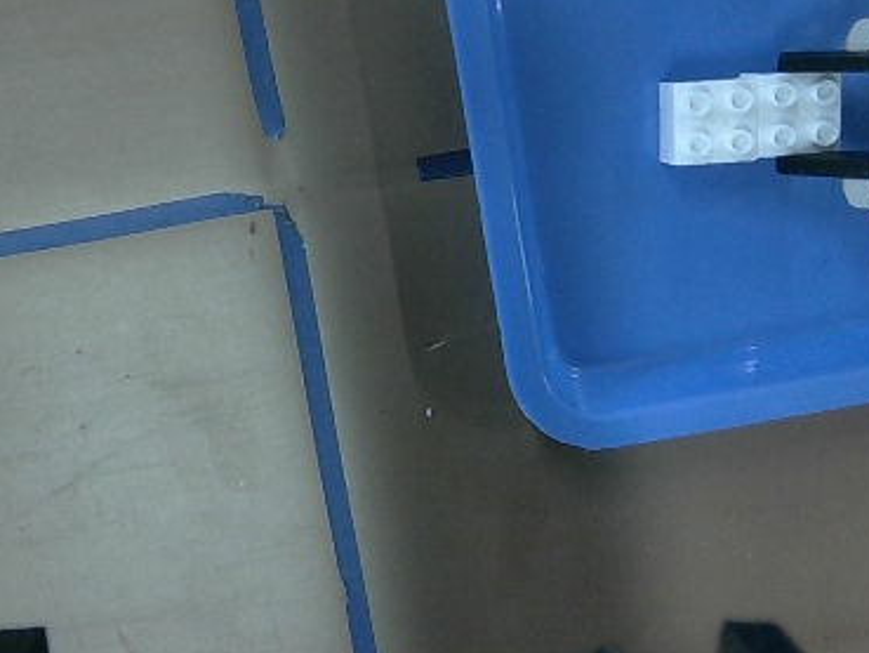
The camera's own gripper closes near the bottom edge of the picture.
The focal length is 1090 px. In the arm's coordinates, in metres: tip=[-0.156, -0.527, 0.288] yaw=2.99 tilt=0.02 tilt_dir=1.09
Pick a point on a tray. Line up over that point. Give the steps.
Tray: at (476, 100)
Where the gripper would land: (344, 292)
Offset right in the image: about 0.050 m
Offset up in the image: about 0.077 m
Image right, in the arm's axes = (cos(yaw), sin(yaw)) = (cos(2.99), sin(2.99)) = (-0.989, 0.151)
Image up, in the arm's axes = (-sin(yaw), cos(yaw)) = (-0.151, -0.989)
Move = offset right * image right + offset up * image up = 0.050 * (-0.989, 0.151) + 0.077 * (-0.151, -0.989) = (-0.061, -0.069) m
New position = tip + move = (-0.156, -0.527) + (-0.061, -0.069) = (-0.217, -0.596) m
Length of the move = sqrt((-0.061)^2 + (-0.069)^2) = 0.092 m
Lined up before moving (within 0.02 m)? 0.092 >= 0.02, so no
